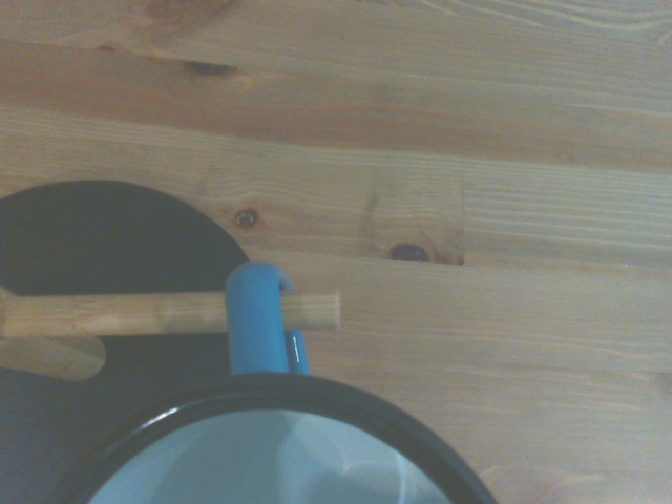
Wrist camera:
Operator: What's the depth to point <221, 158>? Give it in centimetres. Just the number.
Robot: 30.5
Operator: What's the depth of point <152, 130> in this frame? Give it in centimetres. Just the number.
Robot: 30.3
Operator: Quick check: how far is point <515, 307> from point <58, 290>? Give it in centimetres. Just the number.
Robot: 20.7
